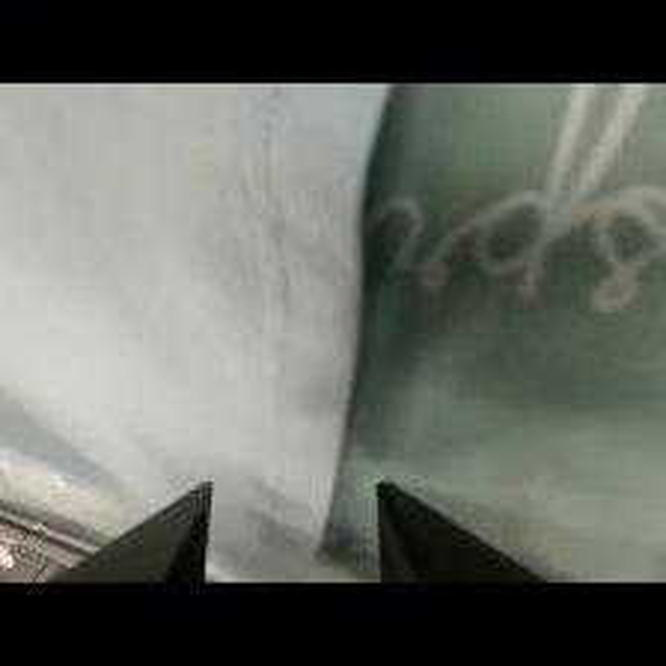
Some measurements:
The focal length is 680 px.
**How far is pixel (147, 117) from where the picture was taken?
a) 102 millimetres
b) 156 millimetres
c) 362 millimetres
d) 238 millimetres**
b

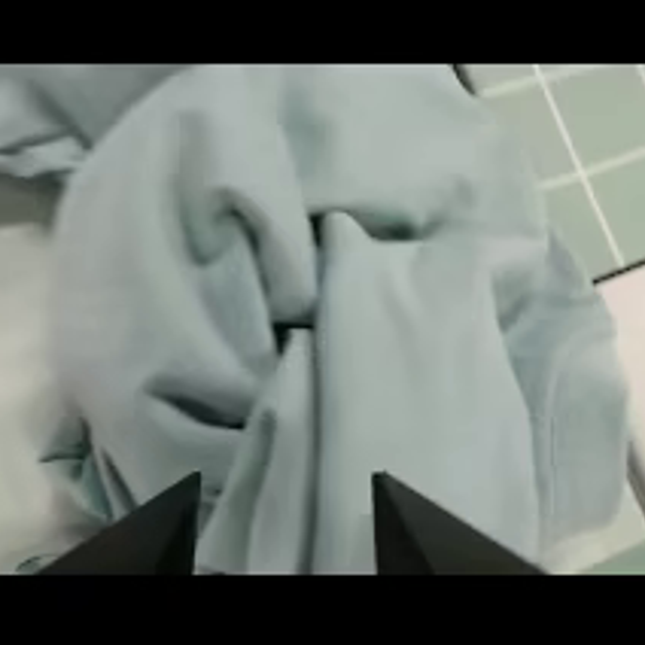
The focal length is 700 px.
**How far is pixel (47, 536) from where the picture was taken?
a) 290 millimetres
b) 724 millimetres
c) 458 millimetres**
a

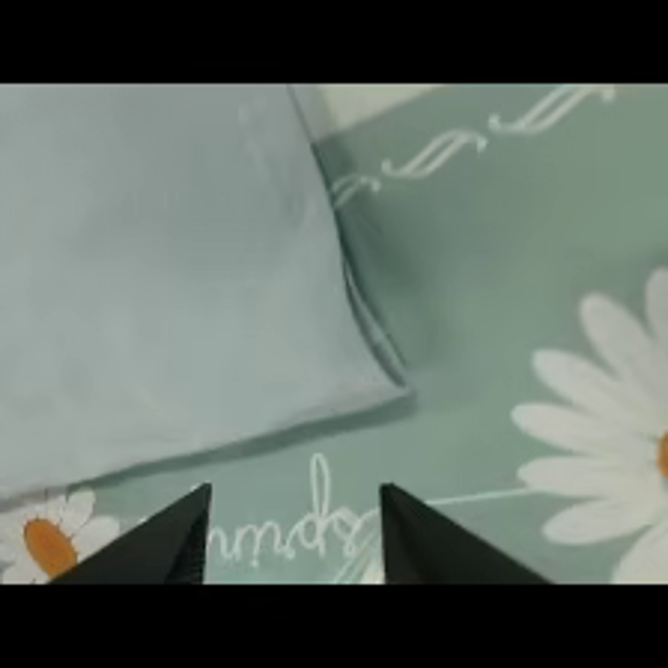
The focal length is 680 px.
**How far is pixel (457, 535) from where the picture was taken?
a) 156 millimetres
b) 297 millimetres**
a

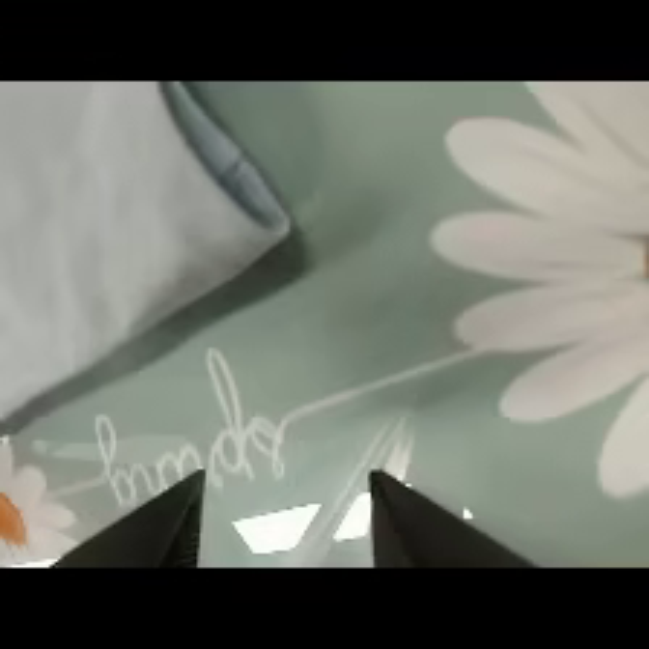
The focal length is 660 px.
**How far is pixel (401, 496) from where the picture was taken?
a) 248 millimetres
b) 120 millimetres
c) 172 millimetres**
c

